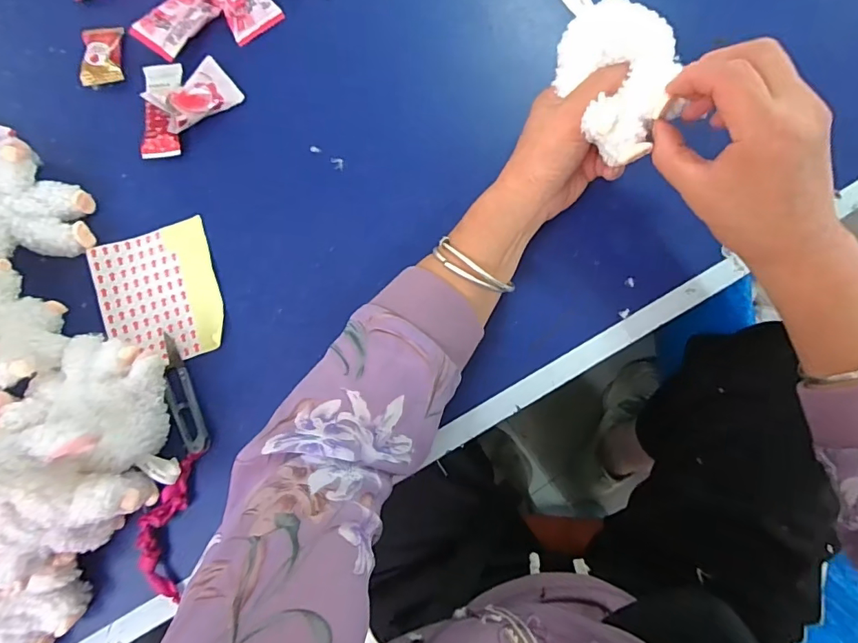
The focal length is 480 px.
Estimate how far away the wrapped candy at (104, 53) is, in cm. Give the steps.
Edge pixels: (101, 28), (101, 86)
Physical size across the line of sight ≈ 5.5 cm
Apparent size = 86 − 28 = 58 px
Depth = focal length × physical size / apparent size = 480 × 5.5 / 58 = 45.5 cm
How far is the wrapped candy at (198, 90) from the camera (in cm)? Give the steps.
Edge pixels: (168, 130), (240, 90)
Physical size across the line of sight ≈ 7.6 cm
Apparent size = √((240 − 168)² + (130 − 90)²) = 82 px
Depth = focal length × physical size / apparent size = 480 × 7.6 / 82 = 44.5 cm
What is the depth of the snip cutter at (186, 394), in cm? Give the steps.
Edge pixels: (164, 334), (204, 453)
Physical size across the line of sight ≈ 10.4 cm
Apparent size = √((204 − 164)² + (453 − 334)²) = 126 px
Depth = focal length × physical size / apparent size = 480 × 10.4 / 126 = 39.6 cm
